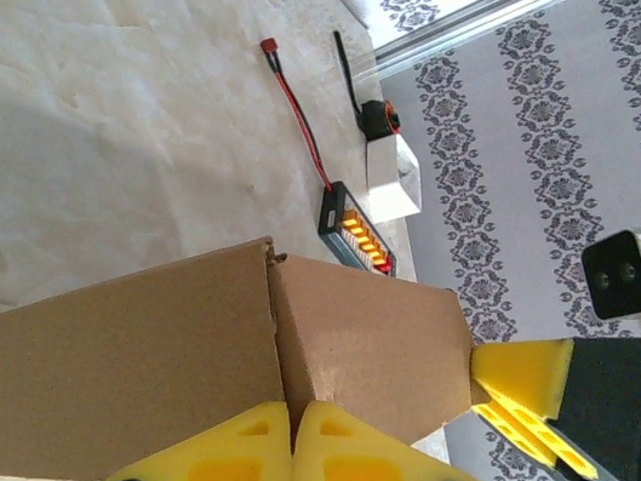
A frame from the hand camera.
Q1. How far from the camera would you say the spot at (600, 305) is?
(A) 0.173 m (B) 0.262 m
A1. B

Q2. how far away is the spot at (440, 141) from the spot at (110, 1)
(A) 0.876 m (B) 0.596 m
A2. B

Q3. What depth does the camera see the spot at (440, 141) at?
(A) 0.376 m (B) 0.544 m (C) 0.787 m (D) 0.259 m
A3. C

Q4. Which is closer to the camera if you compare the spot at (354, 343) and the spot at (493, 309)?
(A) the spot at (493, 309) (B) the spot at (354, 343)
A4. B

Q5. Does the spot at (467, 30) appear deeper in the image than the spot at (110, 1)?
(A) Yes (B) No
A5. A

